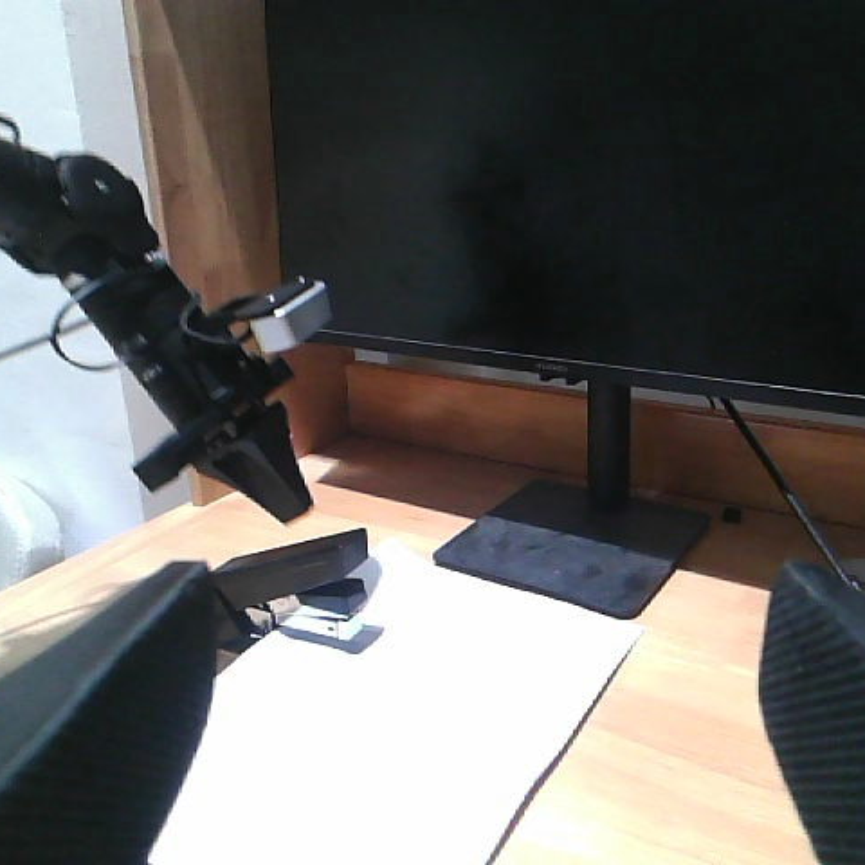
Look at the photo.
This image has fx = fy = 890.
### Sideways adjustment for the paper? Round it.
5cm to the left

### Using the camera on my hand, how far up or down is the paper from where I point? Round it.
28cm down

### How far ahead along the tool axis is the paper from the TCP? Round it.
Roughly 29cm

